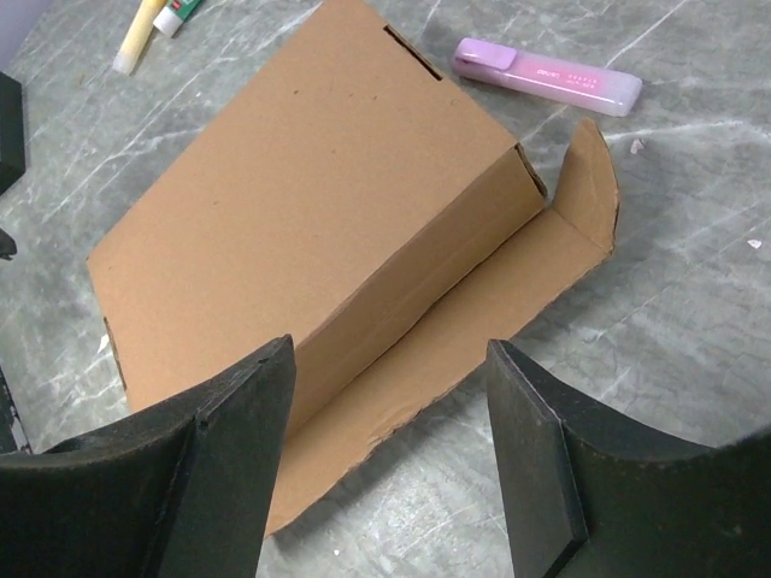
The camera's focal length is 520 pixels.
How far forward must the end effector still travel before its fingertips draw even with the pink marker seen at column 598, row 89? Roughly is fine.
approximately 18 cm
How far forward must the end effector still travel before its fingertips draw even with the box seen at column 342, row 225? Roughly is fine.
approximately 12 cm
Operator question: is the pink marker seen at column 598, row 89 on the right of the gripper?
yep
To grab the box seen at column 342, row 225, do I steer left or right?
left
